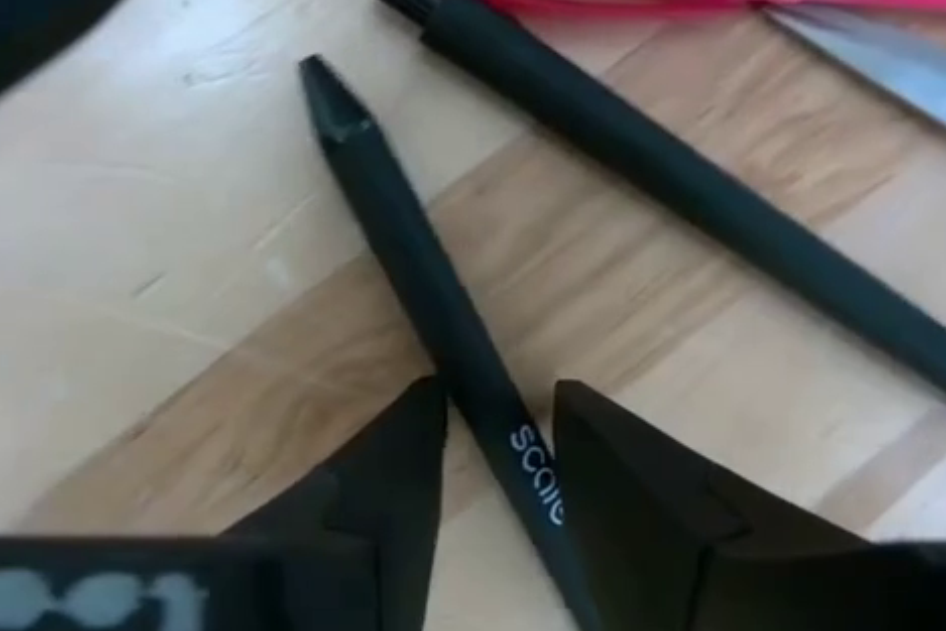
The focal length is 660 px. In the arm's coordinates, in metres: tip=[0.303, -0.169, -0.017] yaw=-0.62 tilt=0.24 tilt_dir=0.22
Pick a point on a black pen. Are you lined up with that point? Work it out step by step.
Black pen: at (432, 295)
Where the gripper would land: (500, 414)
Error right in the picture ≈ -0.013 m
Error up in the picture ≈ 0.023 m
Picture right, in the arm's axes = (cos(yaw), sin(yaw)) = (cos(-0.62), sin(-0.62)) = (0.814, -0.581)
Picture up, in the arm's axes = (-sin(yaw), cos(yaw)) = (0.581, 0.814)
Move = error right · picture right + error up · picture up = -0.013 · (0.814, -0.581) + 0.023 · (0.581, 0.814) = (0.003, 0.026) m
New position = tip + move = (0.303, -0.169) + (0.003, 0.026) = (0.306, -0.143) m
Distance to move = √(0.003² + 0.026²) = 0.026 m
Lined up (within 0.02 m)? 0.026 ≥ 0.02, so no
